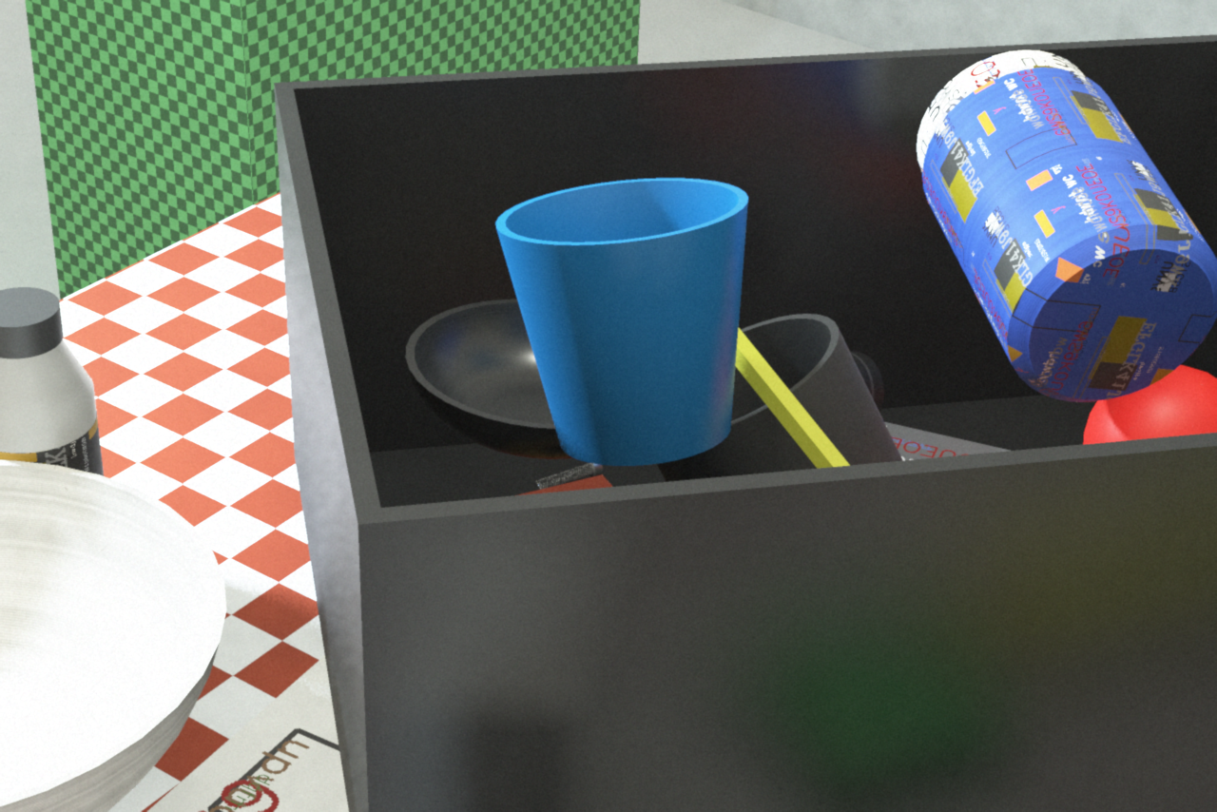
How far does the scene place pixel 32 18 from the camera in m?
2.408

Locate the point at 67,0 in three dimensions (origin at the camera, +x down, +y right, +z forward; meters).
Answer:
(-0.454, -0.607, 2.359)

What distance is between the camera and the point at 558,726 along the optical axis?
1.992 feet

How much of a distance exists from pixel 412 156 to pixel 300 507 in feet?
0.499

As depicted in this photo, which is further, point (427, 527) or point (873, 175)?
point (873, 175)

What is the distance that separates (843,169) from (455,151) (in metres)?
0.162

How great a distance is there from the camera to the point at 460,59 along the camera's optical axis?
8.341 feet

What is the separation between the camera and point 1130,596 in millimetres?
627

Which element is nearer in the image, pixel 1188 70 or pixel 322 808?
pixel 322 808

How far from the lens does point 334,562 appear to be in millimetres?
675

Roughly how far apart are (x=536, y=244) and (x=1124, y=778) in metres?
0.251

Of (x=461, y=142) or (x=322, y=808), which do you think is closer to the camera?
(x=322, y=808)

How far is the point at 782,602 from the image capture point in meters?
0.600

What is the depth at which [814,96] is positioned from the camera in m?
0.849

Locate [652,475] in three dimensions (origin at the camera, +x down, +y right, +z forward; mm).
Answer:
(29, 19, 885)

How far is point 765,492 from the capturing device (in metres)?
0.579

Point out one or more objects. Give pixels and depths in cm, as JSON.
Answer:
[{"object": "bolt", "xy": [569, 475], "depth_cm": 87.4}]

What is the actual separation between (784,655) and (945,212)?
9.92 inches
